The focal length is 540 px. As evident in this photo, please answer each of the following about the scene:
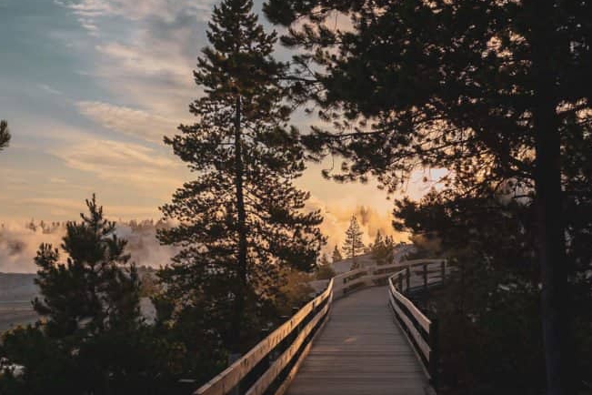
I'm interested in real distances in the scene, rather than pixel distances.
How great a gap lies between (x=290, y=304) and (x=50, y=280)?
13562mm

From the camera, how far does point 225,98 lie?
26608 mm

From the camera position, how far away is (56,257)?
23.1 metres

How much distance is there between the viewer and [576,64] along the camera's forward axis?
199 inches

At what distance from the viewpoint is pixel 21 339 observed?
36.3 ft

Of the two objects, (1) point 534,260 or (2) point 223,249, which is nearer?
(1) point 534,260

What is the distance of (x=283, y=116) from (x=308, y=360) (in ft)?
17.8

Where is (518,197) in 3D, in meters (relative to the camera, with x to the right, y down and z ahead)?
(3.52, -0.01, 8.15)

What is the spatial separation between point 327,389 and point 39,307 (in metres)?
17.2

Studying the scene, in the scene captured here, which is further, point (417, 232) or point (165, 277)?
point (165, 277)

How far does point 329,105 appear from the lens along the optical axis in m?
8.67

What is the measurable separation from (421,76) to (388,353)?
7.91 m

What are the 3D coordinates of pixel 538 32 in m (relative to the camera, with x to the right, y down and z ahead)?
(2.47, -1.68, 5.29)

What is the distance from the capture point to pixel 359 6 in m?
8.27

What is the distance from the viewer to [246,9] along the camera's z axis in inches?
1096

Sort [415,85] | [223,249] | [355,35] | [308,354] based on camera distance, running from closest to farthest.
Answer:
[415,85] < [355,35] < [308,354] < [223,249]

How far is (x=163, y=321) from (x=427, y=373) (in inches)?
323

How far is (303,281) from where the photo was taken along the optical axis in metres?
47.7

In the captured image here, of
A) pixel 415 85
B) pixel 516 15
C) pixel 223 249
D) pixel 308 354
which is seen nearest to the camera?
pixel 516 15

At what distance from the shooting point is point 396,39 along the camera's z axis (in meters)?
7.16

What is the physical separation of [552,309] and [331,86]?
442 centimetres

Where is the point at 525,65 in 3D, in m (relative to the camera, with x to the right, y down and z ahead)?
(2.71, -1.57, 6.14)

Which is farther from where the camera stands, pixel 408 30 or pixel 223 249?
pixel 223 249
